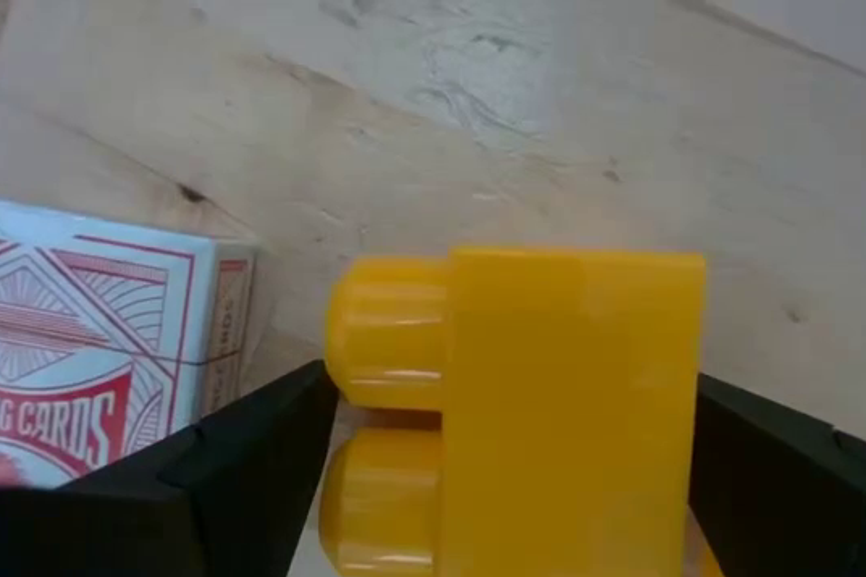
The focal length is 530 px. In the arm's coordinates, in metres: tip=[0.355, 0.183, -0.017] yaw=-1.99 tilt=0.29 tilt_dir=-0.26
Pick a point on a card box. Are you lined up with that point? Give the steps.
Card box: pixel (60, 380)
Spot straight below the gripper: (497, 382)
Error right in the picture ~ -0.077 m
Error up in the picture ~ 0.004 m
Picture right, in the arm's axes = (cos(yaw), sin(yaw)) = (cos(-1.99), sin(-1.99)) = (-0.407, -0.913)
Picture up, in the arm's axes = (-sin(yaw), cos(yaw)) = (0.913, -0.407)
Move = error right * picture right + error up * picture up = -0.077 * (-0.407, -0.913) + 0.004 * (0.913, -0.407) = (0.035, 0.069) m
Goal = tip + move = (0.355, 0.183) + (0.035, 0.069) = (0.390, 0.252) m
Length of the move = sqrt(0.035**2 + 0.069**2) = 0.077 m
Lined up (within 0.02 m)? 0.077 >= 0.02, so no
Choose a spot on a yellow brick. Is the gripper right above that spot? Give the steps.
Yellow brick: pixel (537, 404)
Spot straight below the gripper: (497, 382)
Error right in the picture ~ 0.004 m
Error up in the picture ~ 0.003 m
Picture right, in the arm's axes = (cos(yaw), sin(yaw)) = (cos(-1.99), sin(-1.99)) = (-0.407, -0.913)
Picture up, in the arm's axes = (-sin(yaw), cos(yaw)) = (0.913, -0.407)
Move = error right * picture right + error up * picture up = 0.004 * (-0.407, -0.913) + 0.003 * (0.913, -0.407) = (0.001, -0.005) m
Goal = tip + move = (0.355, 0.183) + (0.001, -0.005) = (0.356, 0.178) m
Length of the move = sqrt(0.001**2 + (-0.005)**2) = 0.005 m
Lined up (within 0.02 m)? 0.005 < 0.02, so yes
